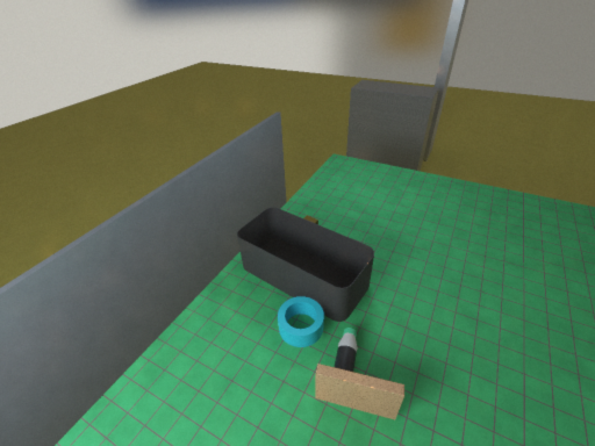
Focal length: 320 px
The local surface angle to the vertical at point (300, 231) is 0 degrees.
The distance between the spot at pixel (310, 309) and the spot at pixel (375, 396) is 260 mm.
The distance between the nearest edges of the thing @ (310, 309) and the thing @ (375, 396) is 100 mm.
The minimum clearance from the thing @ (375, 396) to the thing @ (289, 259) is 173 mm.
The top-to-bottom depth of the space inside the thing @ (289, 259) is 126 mm.
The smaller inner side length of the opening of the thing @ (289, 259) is 165 mm.
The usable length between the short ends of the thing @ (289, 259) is 353 mm.
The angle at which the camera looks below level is 39 degrees.
